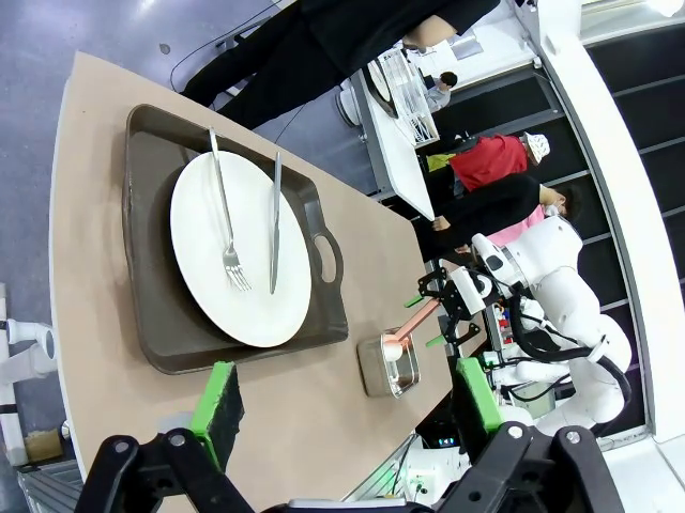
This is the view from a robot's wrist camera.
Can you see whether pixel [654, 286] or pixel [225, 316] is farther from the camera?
Pixel [654, 286].
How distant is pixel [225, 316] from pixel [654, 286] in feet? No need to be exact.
14 ft.
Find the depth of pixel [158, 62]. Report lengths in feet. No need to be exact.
5 ft.
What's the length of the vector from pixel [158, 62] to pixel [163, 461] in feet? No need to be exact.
6 ft.
